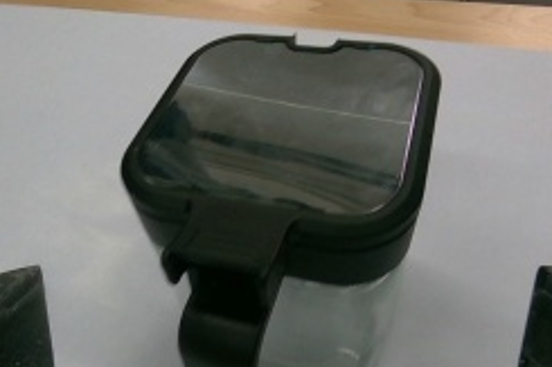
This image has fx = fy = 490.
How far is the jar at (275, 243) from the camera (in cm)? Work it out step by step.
Real size ≈ 5.9 cm
Edges: (142, 223), (398, 262)
Size in the image = √((398 − 142)² + (262 − 223)²) = 259 px
Distance from the camera = focal length × real size / size in the image = 490 × 5.9 / 259 = 11.2 cm
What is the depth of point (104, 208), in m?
0.239
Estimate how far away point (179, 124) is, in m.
0.125
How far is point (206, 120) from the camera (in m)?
0.126
